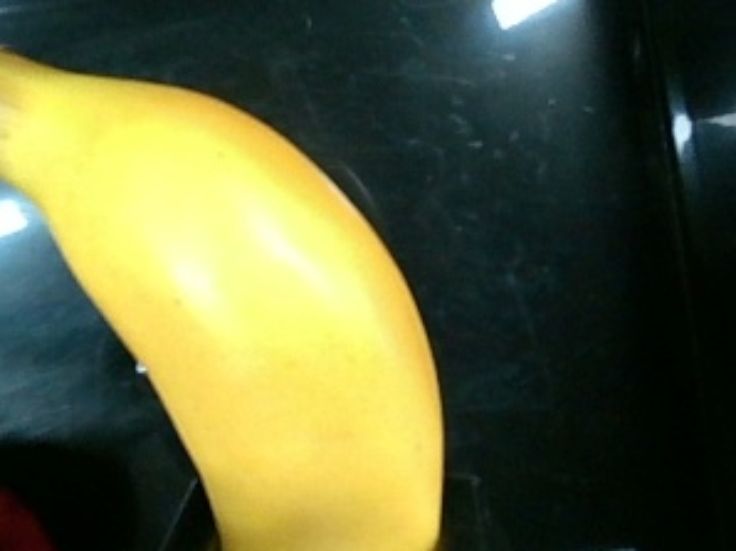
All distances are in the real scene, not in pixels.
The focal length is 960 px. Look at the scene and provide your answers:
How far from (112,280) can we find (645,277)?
0.549ft

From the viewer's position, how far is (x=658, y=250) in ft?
0.853

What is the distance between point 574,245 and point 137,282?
0.505 ft

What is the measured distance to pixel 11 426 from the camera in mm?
268

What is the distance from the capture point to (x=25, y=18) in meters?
0.254

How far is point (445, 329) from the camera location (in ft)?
0.863

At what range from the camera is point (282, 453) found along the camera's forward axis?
0.443ft

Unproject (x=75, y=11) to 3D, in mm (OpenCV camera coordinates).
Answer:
(-78, -71, 254)

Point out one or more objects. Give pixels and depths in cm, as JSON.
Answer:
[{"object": "glossy box floor", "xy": [586, 243], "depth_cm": 26.0}, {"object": "banana", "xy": [265, 342], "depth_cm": 13.2}]

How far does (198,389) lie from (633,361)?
0.528ft

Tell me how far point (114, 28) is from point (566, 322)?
146mm

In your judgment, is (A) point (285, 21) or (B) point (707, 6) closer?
(B) point (707, 6)

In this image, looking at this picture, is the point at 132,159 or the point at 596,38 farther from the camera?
the point at 596,38

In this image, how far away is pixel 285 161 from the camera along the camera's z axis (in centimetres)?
14.3

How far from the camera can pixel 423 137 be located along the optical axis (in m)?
0.257

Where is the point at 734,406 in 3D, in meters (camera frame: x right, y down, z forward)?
(0.096, 0.034, 0.250)

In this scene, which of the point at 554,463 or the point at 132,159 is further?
the point at 554,463

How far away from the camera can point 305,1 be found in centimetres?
25.3
